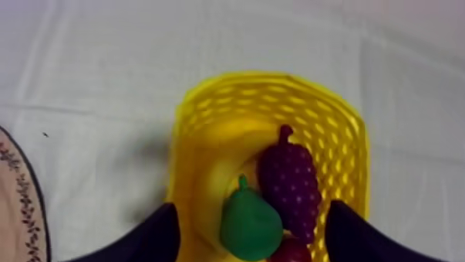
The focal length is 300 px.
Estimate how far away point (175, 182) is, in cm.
21.8
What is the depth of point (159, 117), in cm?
32.8
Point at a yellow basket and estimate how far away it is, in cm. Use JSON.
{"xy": [267, 80], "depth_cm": 26.4}
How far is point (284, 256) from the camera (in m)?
0.267
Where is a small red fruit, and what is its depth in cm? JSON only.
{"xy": [291, 258], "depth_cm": 26.5}
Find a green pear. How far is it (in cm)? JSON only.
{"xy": [250, 229], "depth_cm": 26.3}
